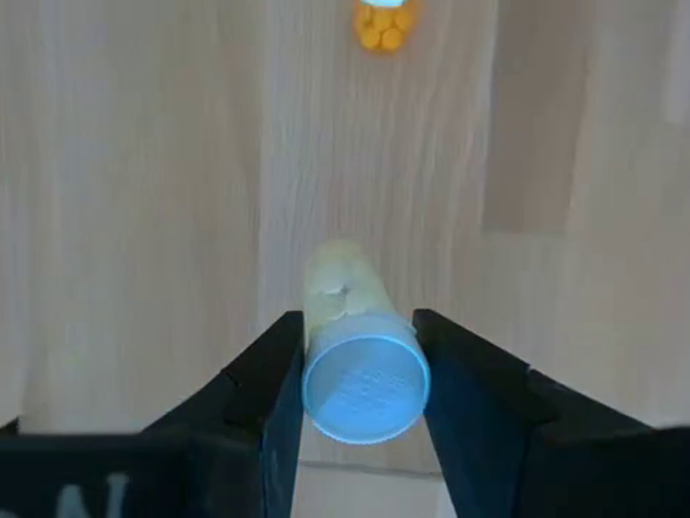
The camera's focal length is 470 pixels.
width of the white cap seen at (367, 369)? (in millimetres)
24 millimeters.
Distance, the orange bottle seen at (387, 41) to the white cap seen at (367, 369)? (in millimetres)
129 millimeters.
Tell which is farther away: the orange bottle seen at (387, 41) or the white cap seen at (367, 369).
The orange bottle.
